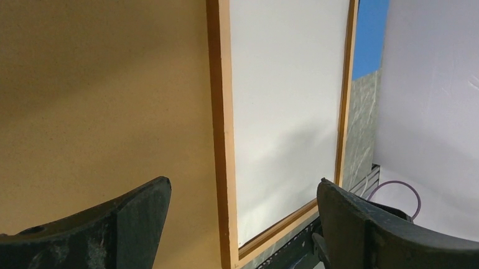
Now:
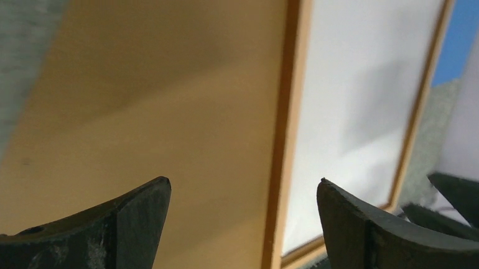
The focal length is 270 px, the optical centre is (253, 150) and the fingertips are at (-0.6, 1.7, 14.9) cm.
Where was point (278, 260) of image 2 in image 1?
[236, 251]
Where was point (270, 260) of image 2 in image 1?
[229, 252]
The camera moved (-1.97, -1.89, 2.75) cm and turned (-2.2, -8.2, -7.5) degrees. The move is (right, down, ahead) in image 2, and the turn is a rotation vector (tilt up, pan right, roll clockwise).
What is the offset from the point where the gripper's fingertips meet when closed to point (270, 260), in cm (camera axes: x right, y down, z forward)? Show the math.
Same point in image 1: (229, 252)
Lens distortion: small
Without the rotation = (229, 252) rotated by (2.2, 8.2, 7.5) degrees = (255, 238)
Disparity in y = 238 − 260 = -22 px
Pixels from centre = 238 − 150 = 88 px
Depth = (focal length × move down − pixels from centre × move ahead) / disparity = (270 × (-1.89) − 88 × 2.75) / (-22) = (-510.3 − 242) / (-22) = -752.3 / (-22) = 34.2 cm
Right of the camera ≈ 2.3 cm
Down from the camera ≈ 14.0 cm
From the fingertips = (right, down, depth) − fingertips = (2.3, 14.0, 34.2) − (-0.6, 1.7, 14.9) = (2.9, 12.3, 19.3) cm
Would closing now pinch that exact spot? no
